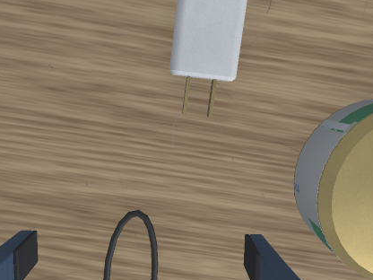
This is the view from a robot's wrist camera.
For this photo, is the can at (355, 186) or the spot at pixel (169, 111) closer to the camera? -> The can at (355, 186)
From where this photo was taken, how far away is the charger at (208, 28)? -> 145 mm
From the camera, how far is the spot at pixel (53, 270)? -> 175 mm
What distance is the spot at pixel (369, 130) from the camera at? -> 138 mm
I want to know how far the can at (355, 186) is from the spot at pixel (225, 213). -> 65 mm
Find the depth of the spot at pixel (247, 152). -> 172 mm
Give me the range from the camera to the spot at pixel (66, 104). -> 161 mm
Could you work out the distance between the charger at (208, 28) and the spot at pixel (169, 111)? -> 46 mm
